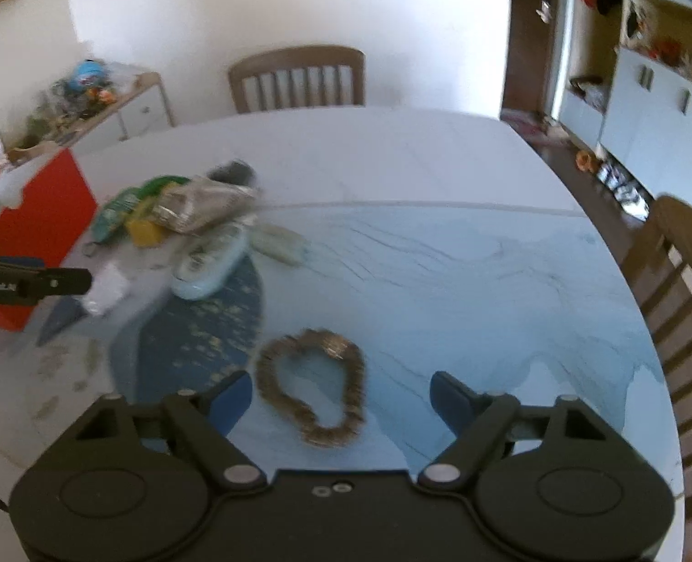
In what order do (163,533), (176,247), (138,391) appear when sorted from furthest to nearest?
(176,247), (138,391), (163,533)

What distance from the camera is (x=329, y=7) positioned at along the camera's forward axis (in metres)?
0.83

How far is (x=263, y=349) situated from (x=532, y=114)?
9.907 ft

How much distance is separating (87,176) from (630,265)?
94.7cm

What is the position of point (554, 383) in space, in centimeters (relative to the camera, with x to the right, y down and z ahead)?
(13.1, 6.3, 17.6)

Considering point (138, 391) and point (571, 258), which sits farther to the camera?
point (571, 258)

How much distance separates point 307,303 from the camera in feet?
0.76

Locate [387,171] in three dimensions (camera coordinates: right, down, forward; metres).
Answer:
(0.043, -0.116, 0.346)

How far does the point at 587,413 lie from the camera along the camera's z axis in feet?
0.23

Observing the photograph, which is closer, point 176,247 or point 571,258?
point 571,258

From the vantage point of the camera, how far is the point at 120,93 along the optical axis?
0.86 meters

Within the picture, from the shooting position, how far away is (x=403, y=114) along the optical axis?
1.528ft

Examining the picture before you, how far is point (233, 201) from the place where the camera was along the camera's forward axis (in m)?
0.29

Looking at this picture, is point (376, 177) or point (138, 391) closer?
point (138, 391)

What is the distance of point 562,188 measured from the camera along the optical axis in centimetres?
32.4

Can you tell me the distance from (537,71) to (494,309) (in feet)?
9.60

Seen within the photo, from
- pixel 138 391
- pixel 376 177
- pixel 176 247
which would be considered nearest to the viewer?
pixel 138 391

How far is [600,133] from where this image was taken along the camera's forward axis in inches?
66.97

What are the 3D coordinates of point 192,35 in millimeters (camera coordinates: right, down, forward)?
(-531, -871, 868)

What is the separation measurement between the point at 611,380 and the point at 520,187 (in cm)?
22.6

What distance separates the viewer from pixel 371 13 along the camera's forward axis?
84.8 cm

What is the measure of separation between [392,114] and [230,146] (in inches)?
9.54

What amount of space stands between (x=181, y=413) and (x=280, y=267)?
19.0 cm
